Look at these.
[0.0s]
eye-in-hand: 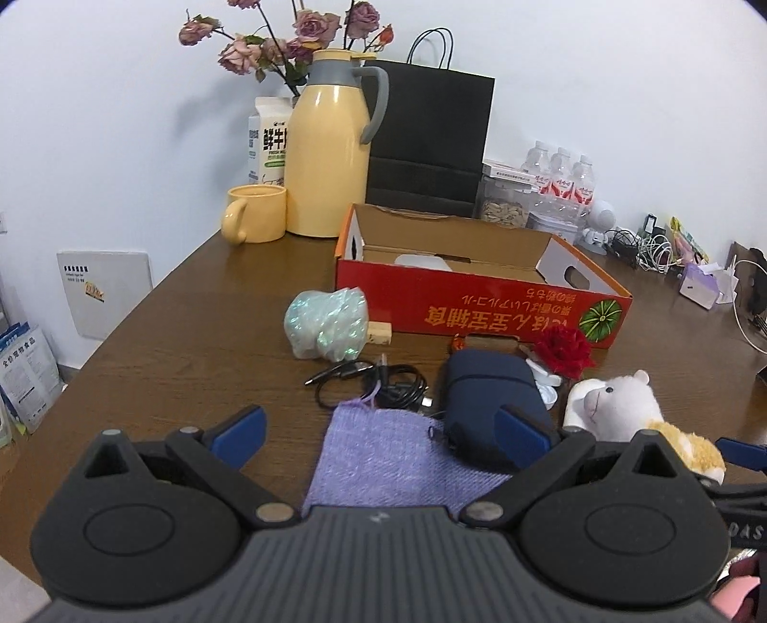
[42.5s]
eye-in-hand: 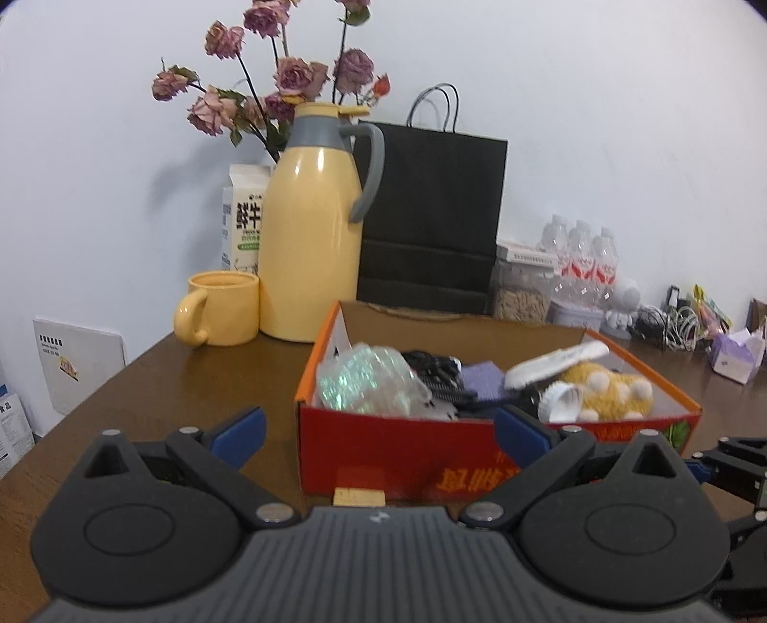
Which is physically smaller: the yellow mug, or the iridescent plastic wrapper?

The iridescent plastic wrapper.

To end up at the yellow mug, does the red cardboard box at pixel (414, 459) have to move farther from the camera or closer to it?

Farther.

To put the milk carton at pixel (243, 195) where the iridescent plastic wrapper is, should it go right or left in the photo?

Right.

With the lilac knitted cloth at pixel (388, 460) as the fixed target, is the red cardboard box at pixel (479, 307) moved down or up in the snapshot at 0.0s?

Down.

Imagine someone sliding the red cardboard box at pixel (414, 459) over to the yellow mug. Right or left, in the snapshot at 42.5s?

Left.

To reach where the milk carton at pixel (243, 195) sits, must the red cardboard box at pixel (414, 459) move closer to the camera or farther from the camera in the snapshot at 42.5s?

Farther.

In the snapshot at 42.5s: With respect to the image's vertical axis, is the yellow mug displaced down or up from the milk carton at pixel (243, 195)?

Down.

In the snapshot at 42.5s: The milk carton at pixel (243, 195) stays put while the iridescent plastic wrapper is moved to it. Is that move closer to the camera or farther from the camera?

Farther.

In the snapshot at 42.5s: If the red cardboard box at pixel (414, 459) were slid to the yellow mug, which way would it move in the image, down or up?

Up.

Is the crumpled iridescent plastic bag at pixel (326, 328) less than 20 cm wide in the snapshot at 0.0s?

Yes.

